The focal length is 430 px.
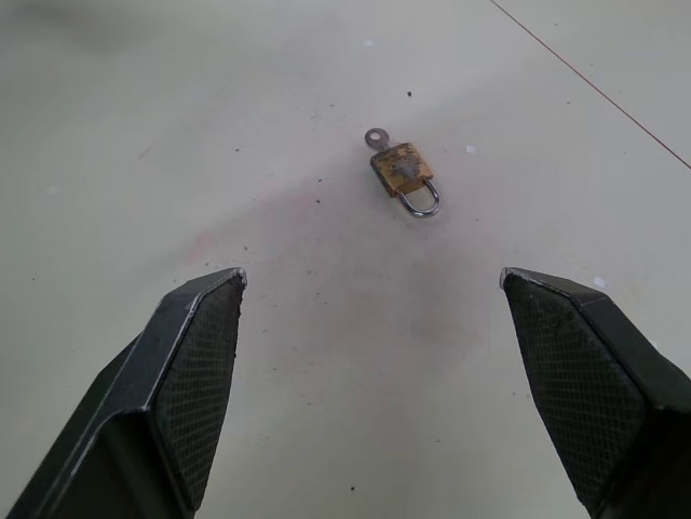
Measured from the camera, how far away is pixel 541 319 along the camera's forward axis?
0.276ft

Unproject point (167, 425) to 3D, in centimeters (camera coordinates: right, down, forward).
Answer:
(-2.5, 2.4, 6.0)

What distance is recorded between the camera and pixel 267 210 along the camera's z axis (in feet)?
0.681

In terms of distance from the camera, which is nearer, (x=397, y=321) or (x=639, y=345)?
(x=639, y=345)

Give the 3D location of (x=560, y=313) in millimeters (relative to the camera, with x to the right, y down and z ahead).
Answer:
(40, 10, 76)

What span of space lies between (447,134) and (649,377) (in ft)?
0.625

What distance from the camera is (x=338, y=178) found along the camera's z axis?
0.216 m

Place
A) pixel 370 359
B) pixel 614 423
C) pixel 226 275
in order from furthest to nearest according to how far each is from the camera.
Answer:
1. pixel 370 359
2. pixel 226 275
3. pixel 614 423

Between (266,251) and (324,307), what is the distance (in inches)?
1.57

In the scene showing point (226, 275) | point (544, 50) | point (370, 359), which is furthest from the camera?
point (544, 50)

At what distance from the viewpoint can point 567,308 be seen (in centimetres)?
7.4

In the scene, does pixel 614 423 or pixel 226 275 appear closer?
pixel 614 423

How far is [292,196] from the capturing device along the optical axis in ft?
0.694

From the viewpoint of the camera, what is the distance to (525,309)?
92 mm

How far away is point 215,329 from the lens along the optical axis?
0.080 metres

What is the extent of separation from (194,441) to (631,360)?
0.224ft

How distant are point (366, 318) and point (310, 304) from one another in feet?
0.080

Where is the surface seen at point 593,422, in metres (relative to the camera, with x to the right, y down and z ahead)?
(0.040, 0.026, 0.067)

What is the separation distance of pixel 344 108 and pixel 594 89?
0.494 feet

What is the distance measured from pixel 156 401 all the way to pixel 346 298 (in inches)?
5.04

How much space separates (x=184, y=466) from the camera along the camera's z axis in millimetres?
64

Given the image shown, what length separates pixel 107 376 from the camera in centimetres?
6.1

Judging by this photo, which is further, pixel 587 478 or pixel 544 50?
pixel 544 50
